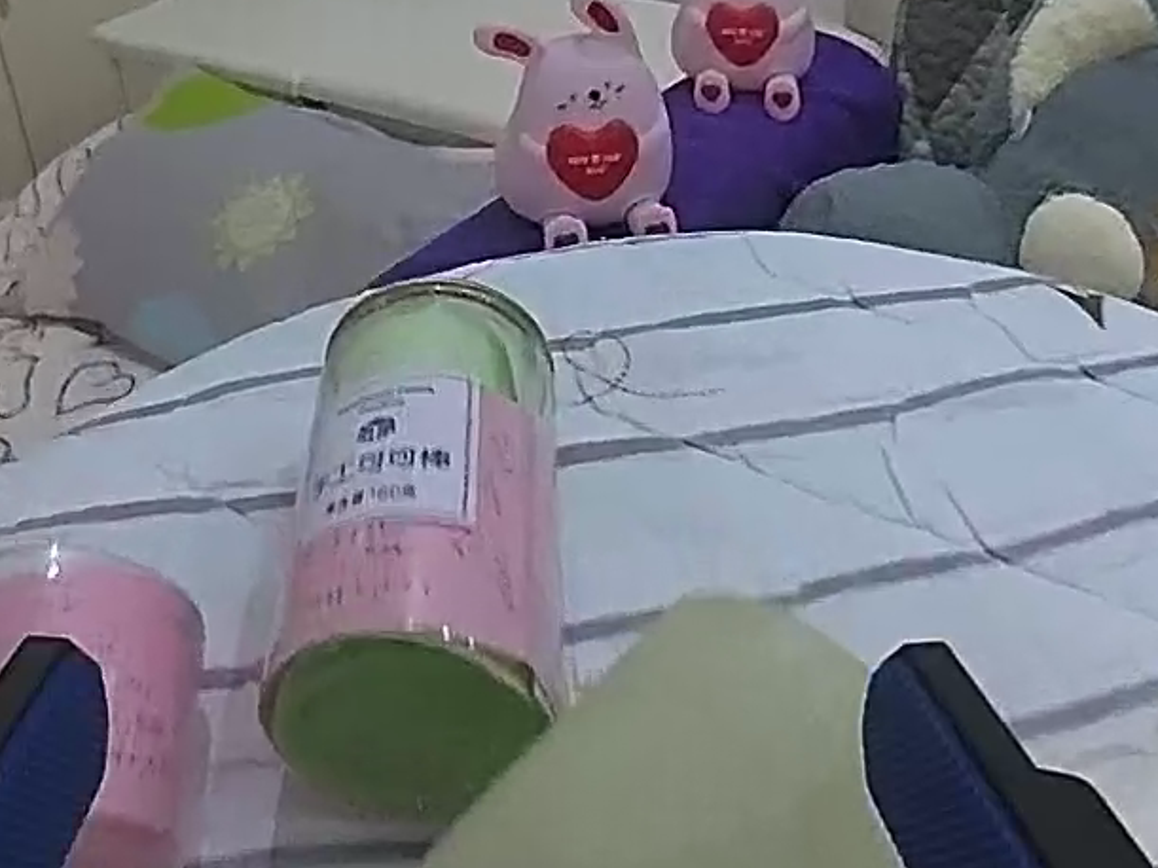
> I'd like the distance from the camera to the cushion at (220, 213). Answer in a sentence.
Its depth is about 1.160 meters.
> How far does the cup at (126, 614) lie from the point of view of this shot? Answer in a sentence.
It's roughly 0.253 meters from the lens.
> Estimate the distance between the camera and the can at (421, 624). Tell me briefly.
Close to 0.230 meters.
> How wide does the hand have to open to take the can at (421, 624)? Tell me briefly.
Roughly 0.061 meters.
